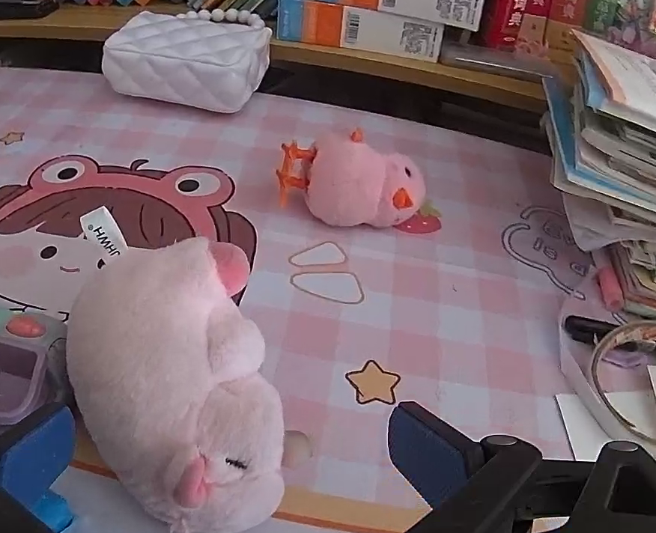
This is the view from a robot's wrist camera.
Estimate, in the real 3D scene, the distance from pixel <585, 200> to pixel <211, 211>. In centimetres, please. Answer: From pixel <585, 200> to pixel <211, 211> it is 23.4 centimetres.
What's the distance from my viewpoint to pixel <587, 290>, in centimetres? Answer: From where the picture was taken, pixel <587, 290> is about 33.1 centimetres away.
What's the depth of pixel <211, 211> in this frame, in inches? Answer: The z-distance from the camera to pixel <211, 211> is 13.3 inches.
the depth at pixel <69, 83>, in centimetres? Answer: The range from the camera to pixel <69, 83> is 45.6 centimetres.
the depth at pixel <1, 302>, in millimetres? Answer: From where the picture was taken, pixel <1, 302> is about 258 millimetres away.
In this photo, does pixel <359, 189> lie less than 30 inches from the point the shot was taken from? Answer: Yep
